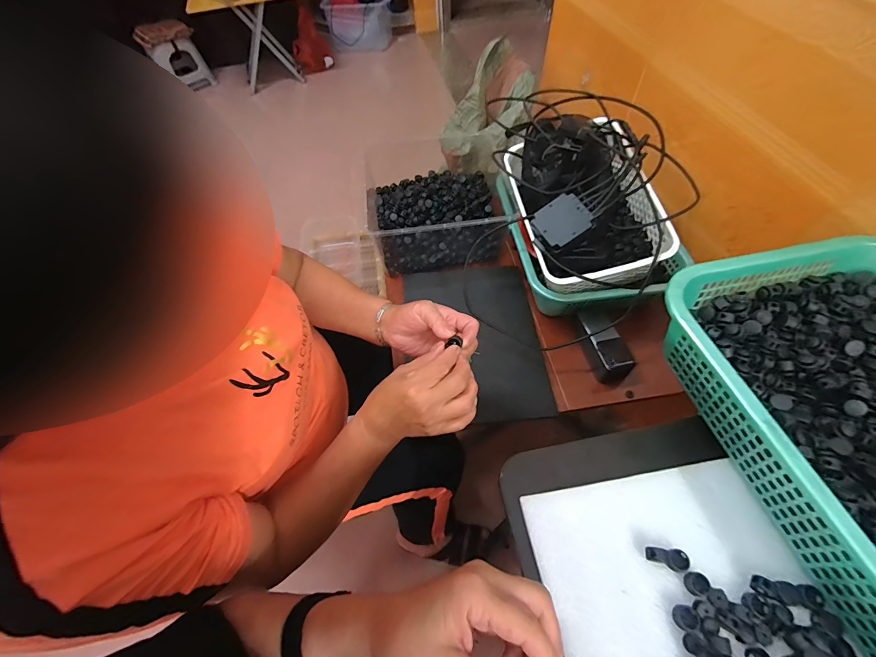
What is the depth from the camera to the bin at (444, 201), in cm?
82.3
